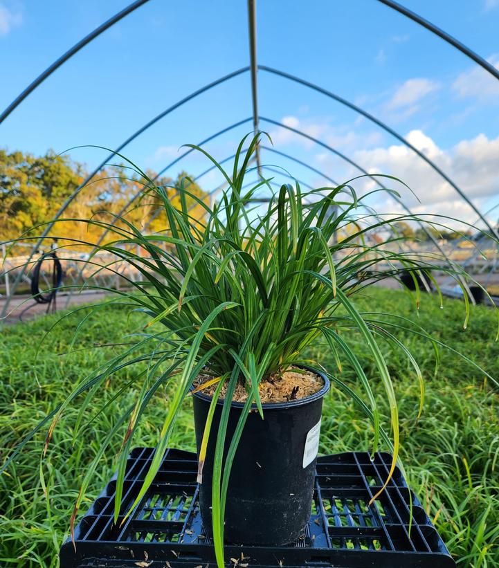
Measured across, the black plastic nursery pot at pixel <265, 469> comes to 13.5 cm.
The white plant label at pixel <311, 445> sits 53.1 cm from the camera.
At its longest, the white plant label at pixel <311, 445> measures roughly 5.8 cm.
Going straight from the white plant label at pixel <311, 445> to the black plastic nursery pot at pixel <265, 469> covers 6.6 cm.
